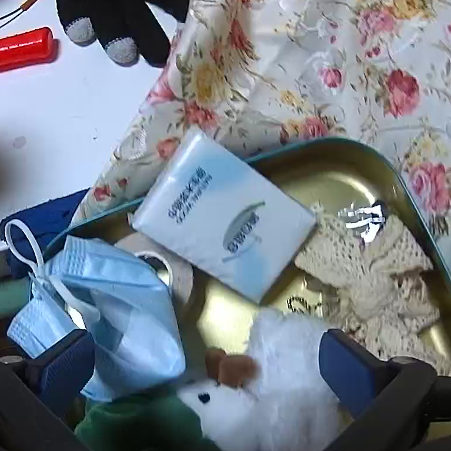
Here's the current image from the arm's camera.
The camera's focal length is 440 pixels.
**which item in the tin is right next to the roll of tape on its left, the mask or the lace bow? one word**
mask

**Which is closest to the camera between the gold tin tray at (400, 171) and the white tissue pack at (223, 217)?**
the white tissue pack

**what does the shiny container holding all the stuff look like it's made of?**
It looks like it's made of metal.

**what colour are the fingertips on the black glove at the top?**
The fingertips are grey.

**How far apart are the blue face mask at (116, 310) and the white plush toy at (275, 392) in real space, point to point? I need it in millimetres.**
69 millimeters

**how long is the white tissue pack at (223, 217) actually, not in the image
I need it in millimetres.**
72 millimeters

